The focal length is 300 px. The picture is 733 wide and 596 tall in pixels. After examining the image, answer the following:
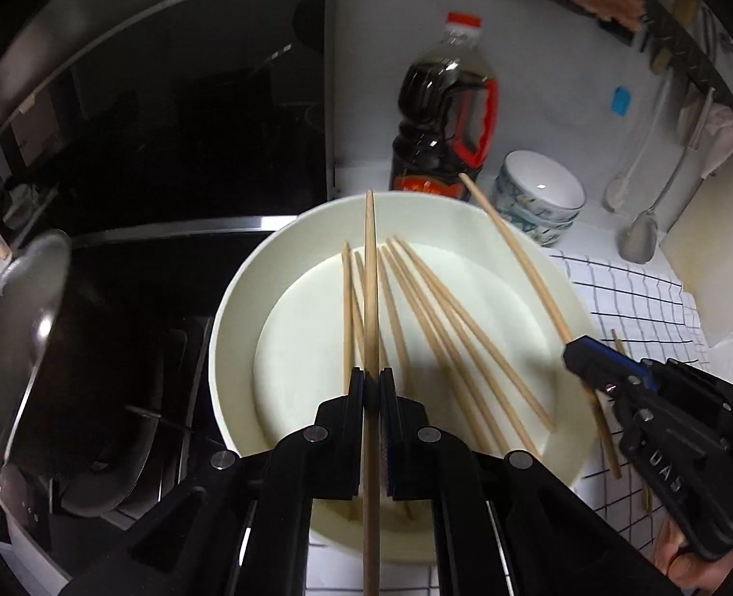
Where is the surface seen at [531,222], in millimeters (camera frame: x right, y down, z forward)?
(192, -89, 302)

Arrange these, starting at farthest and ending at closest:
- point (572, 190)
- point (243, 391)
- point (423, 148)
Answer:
point (572, 190)
point (423, 148)
point (243, 391)

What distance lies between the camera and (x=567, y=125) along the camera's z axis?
0.292m

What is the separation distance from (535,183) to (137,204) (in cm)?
53.8

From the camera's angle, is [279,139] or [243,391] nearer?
[243,391]

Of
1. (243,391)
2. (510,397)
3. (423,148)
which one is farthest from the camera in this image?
(423,148)

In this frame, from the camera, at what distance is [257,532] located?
41 millimetres

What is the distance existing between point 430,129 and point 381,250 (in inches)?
5.07

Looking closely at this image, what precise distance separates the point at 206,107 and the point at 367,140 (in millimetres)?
207

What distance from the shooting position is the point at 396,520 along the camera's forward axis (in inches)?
6.20

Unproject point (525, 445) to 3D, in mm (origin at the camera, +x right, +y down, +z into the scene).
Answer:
(125, 116, 188)

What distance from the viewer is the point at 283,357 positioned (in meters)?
0.226

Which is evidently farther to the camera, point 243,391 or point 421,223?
point 421,223

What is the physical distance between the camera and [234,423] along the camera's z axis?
15.3 centimetres

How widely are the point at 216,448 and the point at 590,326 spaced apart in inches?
12.67

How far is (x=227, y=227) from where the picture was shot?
1.115 ft

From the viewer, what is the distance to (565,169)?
1.001 ft

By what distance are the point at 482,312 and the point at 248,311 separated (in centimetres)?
20.3

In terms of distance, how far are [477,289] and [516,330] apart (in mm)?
56

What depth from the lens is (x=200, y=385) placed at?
0.738 feet

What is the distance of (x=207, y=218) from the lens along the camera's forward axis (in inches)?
13.34

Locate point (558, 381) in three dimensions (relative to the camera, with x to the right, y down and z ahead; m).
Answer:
(0.172, 0.074, 0.219)

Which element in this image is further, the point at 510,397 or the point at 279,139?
the point at 279,139
